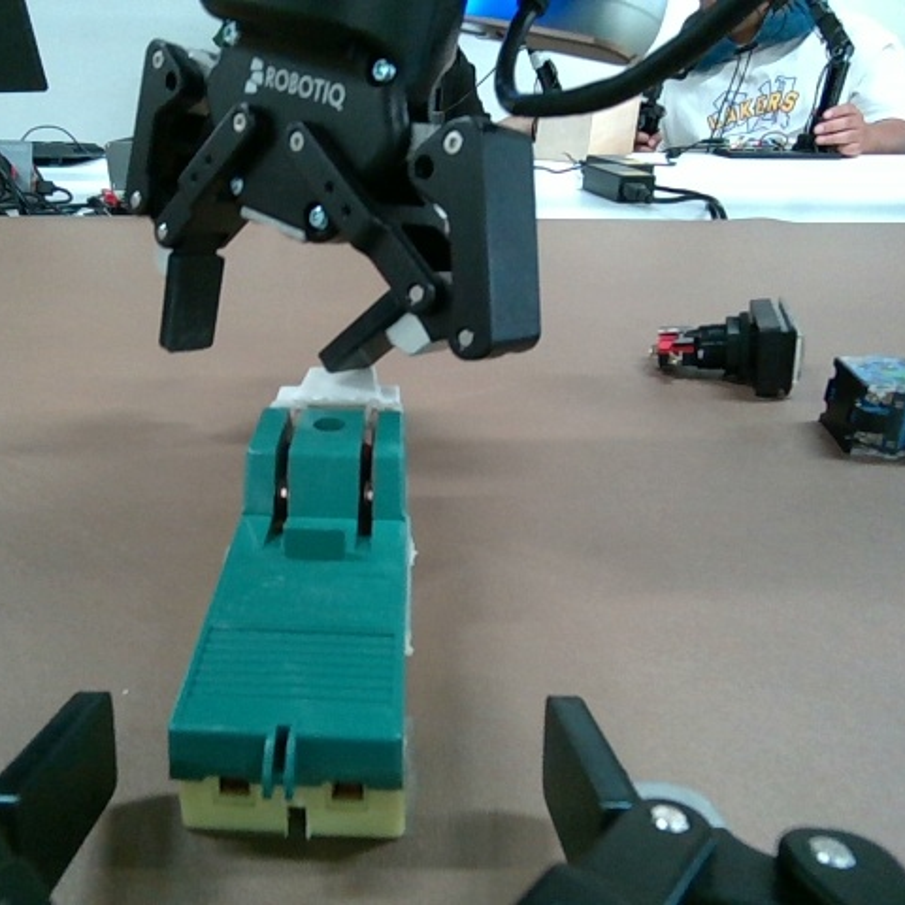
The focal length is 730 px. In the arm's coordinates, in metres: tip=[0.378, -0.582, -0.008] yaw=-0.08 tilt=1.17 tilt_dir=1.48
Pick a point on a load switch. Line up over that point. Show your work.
Load switch: at (302, 640)
Going straight down, the gripper lands at: (329, 736)
Gap right in the image ≈ -0.004 m
Gap up in the image ≈ -0.001 m
Image right, in the arm's axes = (cos(yaw), sin(yaw)) = (cos(-0.08), sin(-0.08)) = (0.997, -0.080)
Image up, in the arm's axes = (-sin(yaw), cos(yaw)) = (0.080, 0.997)
Move = gap right × image right + gap up × image up = -0.004 × (0.997, -0.080) + (-0.001) × (0.080, 0.997) = (-0.004, -0.001) m
Goal = tip + move = (0.378, -0.582) + (-0.004, -0.001) = (0.374, -0.583) m
Distance to move = √((-0.004)² + (-0.001)²) = 0.004 m
Lined up to begin with (within 0.02 m)? 0.004 < 0.02, so yes
